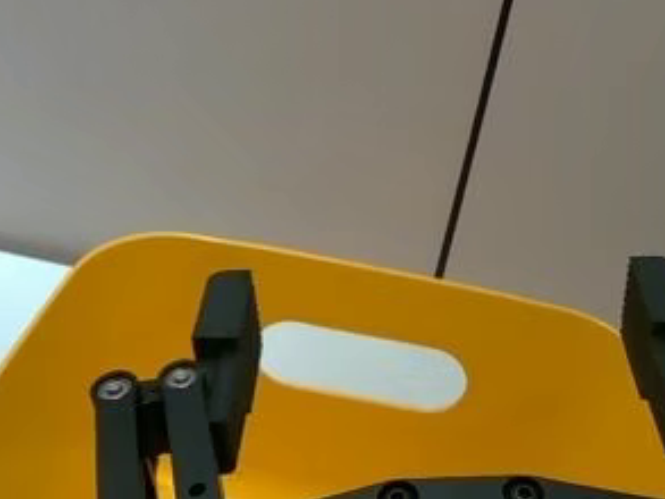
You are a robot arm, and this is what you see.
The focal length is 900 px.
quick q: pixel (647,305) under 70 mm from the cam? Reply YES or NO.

NO

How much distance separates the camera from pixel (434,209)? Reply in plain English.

The camera is separated from pixel (434,209) by 438 mm.

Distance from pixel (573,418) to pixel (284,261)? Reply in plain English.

Measured point to point, pixel (284,261) and pixel (573,418) are 120 mm apart.

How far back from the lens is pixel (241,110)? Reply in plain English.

Pixel (241,110) has a depth from the camera of 421 mm.

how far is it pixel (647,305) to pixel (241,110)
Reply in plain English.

The 3D distance between pixel (647,305) and pixel (241,110) comes to 285 mm.

